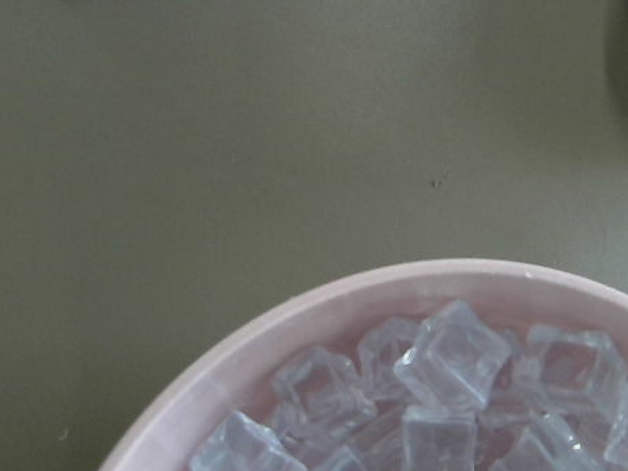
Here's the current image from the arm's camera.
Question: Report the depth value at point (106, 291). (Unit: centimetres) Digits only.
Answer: 24.7

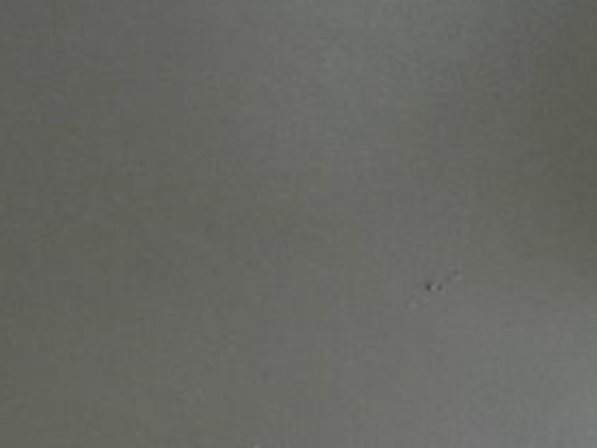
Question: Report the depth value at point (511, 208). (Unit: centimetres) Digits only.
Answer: 27.3

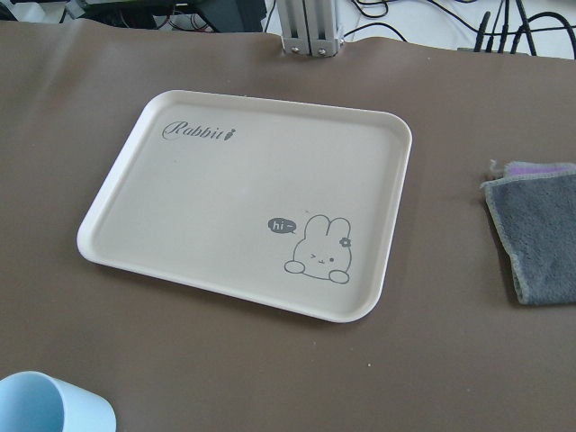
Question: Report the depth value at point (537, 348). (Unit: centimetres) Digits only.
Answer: 31.8

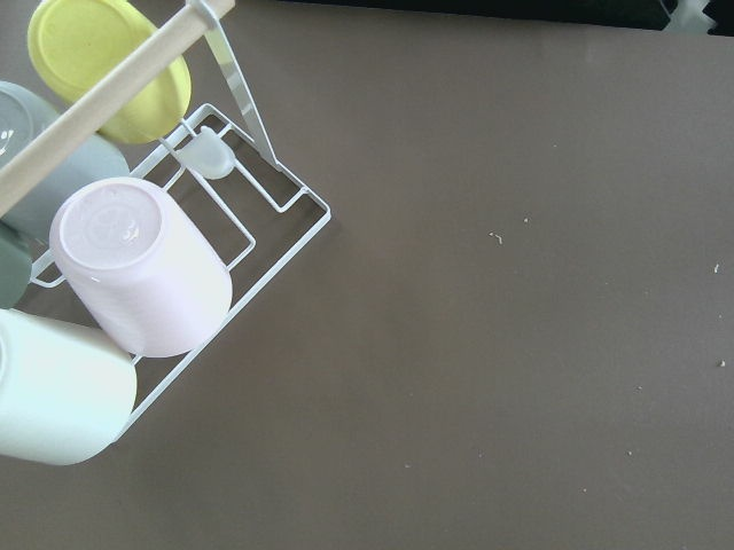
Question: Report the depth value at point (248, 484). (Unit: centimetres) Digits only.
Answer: 36.2

